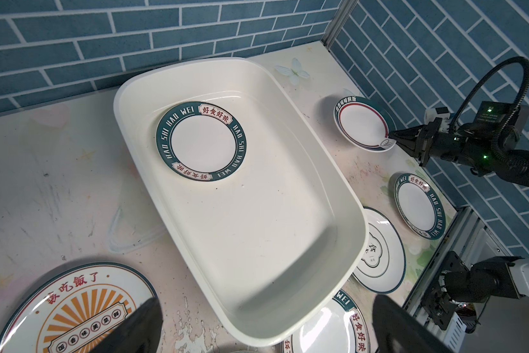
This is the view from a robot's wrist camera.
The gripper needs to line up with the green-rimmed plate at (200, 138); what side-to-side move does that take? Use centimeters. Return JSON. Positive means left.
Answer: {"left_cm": 13}
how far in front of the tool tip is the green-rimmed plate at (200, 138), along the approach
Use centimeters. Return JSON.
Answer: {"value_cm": 37}
